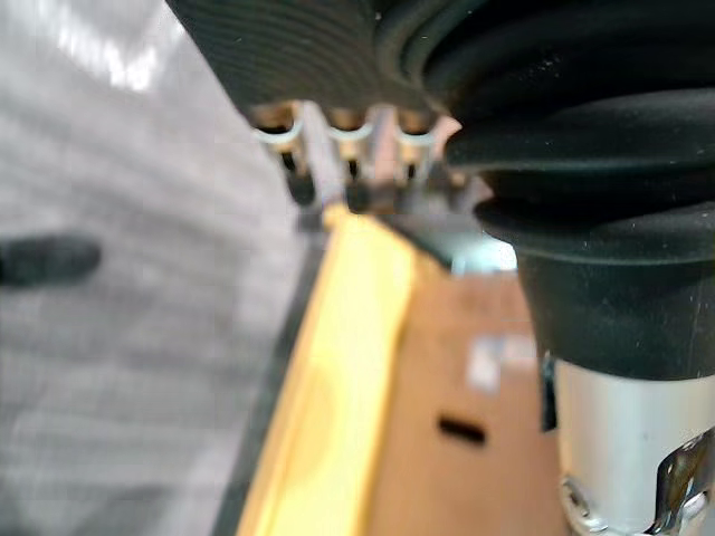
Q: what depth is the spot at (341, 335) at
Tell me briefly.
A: The spot at (341, 335) sits about 462 millimetres away.
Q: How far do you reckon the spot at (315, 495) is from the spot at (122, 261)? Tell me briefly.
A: Approximately 415 millimetres.
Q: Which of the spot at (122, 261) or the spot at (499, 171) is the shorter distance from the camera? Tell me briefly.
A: Should be the spot at (499, 171).
